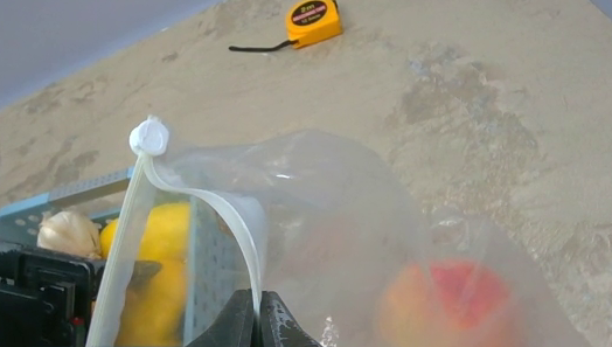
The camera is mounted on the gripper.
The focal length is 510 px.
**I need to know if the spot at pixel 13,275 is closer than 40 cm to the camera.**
yes

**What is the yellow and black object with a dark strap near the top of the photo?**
A tape measure

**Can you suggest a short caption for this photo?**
Clear zip bag beside a basket of produce

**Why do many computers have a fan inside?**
A fan moves air through the computer to carry heat away from parts such as the processor.

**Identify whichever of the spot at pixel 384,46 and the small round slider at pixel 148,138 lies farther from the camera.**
the spot at pixel 384,46

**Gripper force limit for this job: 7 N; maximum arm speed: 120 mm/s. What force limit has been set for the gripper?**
The gripper force limit is set to 7 N.

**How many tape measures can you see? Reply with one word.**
One

